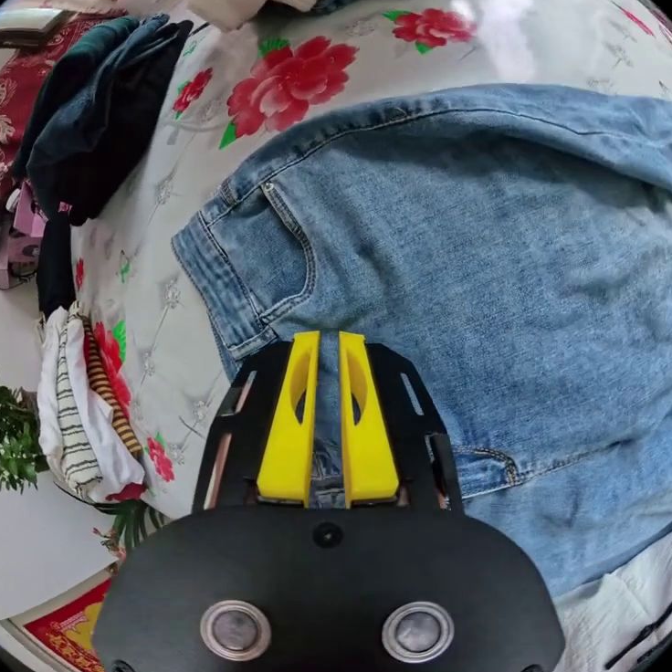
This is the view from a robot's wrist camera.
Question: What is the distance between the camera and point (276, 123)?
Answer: 17.8 cm

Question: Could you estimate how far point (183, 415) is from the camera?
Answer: 27.2 cm

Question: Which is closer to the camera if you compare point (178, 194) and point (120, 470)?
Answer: Point (178, 194)

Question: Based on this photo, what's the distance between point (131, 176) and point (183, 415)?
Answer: 36.7 cm

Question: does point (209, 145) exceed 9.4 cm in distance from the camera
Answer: Yes

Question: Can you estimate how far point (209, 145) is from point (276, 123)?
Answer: 8.8 cm

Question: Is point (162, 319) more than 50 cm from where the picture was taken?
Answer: No

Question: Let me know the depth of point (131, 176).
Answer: 27.4 cm

